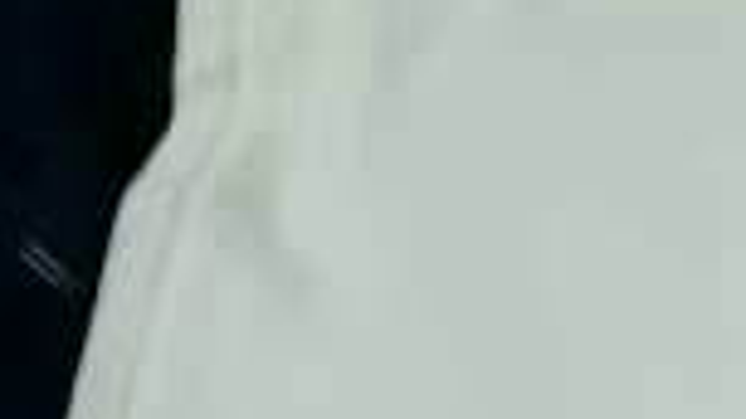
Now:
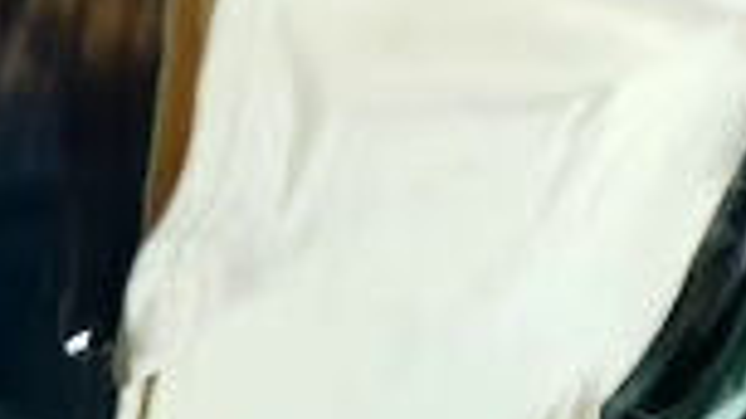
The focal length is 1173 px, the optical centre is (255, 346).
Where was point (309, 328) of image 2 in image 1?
[573, 102]
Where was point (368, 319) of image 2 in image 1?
[653, 130]
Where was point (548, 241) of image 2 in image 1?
out of view
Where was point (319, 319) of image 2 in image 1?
[587, 92]
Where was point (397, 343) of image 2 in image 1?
[692, 192]
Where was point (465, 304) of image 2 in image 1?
out of view
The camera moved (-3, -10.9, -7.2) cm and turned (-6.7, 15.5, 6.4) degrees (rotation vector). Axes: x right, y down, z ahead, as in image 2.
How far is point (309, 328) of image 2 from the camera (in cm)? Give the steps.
Match in image 1: (573, 102)
Lens distortion: small
Corrected for the turn = (573, 102) rotated by (6.7, -15.5, -6.4) degrees = (217, -52)
Shift in y = -52 − 328 = -380 px
Pixels from centre = -52 − 346 = -398 px
Depth = (focal length × move down − pixels from centre × move ahead) / shift = (1173 × (-10.9) − (-398) × (-7.2)) / (-380) = (-12785.7 − 2865.6) / (-380) = -15651.3 / (-380) = 41.2 cm
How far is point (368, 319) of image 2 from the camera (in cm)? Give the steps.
Match in image 1: (653, 130)
Lens distortion: small
Corrected for the turn = (653, 130) rotated by (6.7, -15.5, -6.4) degrees = (295, -27)
Shift in y = -27 − 319 = -346 px
Pixels from centre = -27 − 346 = -373 px
Depth = (focal length × move down − pixels from centre × move ahead) / shift = (1173 × (-10.9) − (-373) × (-7.2)) / (-346) = (-12785.7 − 2685.6) / (-346) = -15471.3 / (-346) = 44.7 cm
